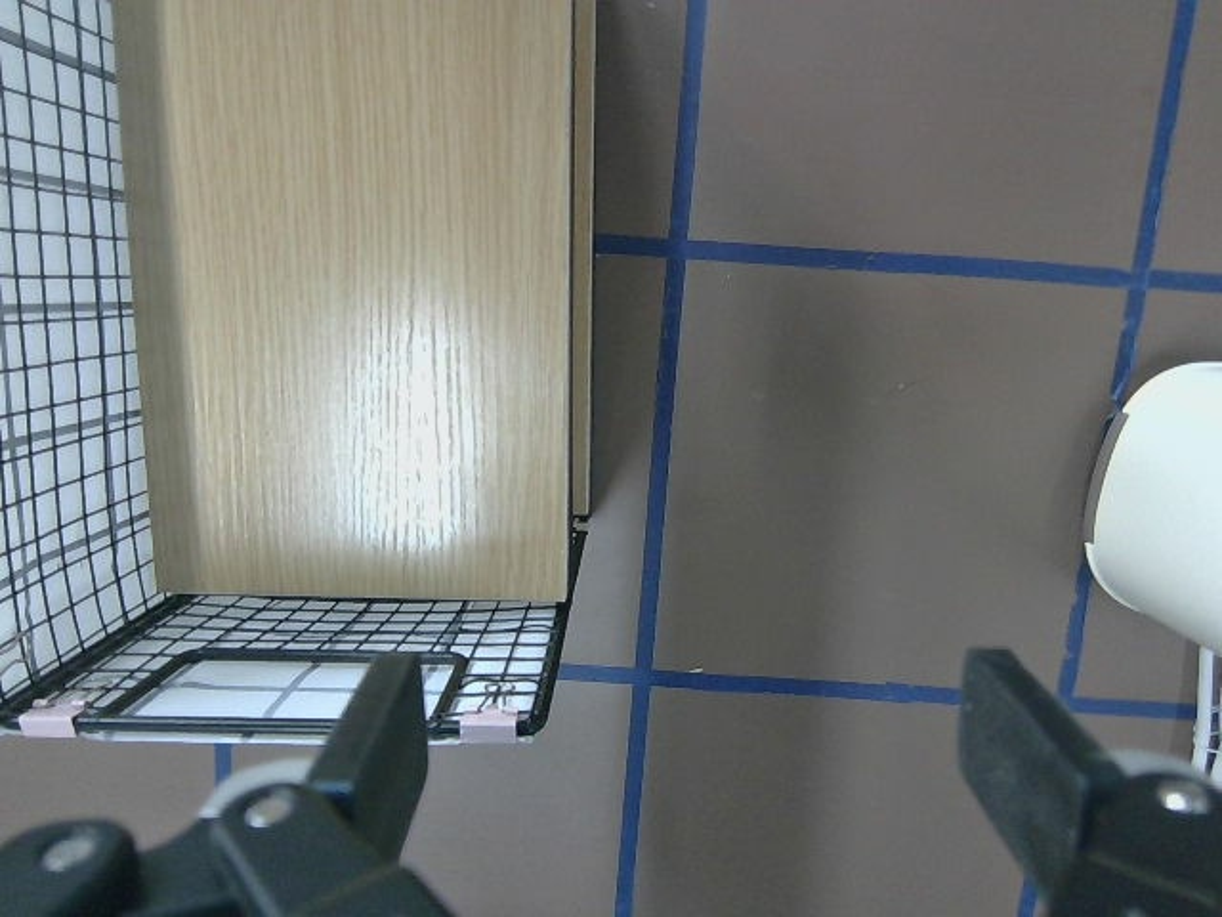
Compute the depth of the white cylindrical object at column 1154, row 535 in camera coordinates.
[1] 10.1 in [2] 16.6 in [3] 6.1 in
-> [2] 16.6 in
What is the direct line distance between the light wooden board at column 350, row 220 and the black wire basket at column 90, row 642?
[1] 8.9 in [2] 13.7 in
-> [1] 8.9 in
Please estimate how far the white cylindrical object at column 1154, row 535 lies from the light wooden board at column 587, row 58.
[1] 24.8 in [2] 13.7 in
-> [2] 13.7 in
